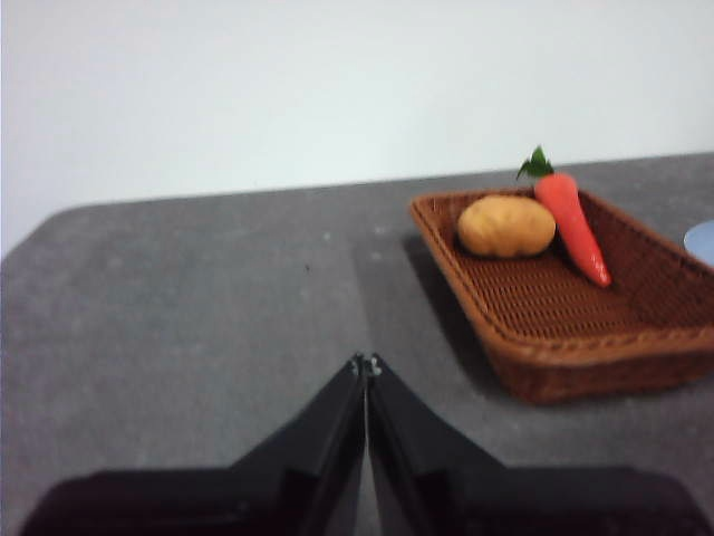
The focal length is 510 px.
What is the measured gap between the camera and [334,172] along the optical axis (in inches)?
29.82

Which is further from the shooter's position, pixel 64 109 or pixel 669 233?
pixel 64 109

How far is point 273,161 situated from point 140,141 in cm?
17.9

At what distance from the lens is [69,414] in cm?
34.1

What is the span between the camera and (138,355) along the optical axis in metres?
0.40

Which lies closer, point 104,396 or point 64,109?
point 104,396

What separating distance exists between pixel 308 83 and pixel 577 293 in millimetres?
455

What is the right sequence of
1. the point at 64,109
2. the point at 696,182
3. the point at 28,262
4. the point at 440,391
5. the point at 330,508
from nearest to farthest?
the point at 330,508 → the point at 440,391 → the point at 28,262 → the point at 64,109 → the point at 696,182

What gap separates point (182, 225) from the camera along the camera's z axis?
63.4 centimetres

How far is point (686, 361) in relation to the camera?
32.2cm

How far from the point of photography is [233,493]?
0.05m

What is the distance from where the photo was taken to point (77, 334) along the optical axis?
423 millimetres

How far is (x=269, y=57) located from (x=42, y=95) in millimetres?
291

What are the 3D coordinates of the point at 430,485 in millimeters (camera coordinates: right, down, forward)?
(8, 27, 65)

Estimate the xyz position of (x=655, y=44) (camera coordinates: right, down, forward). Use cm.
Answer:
(43.3, -33.6, 75.9)

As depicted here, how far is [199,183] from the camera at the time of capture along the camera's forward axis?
72.8 cm

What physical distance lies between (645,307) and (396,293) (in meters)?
0.21

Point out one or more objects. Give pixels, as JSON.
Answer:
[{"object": "basket", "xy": [581, 335]}]
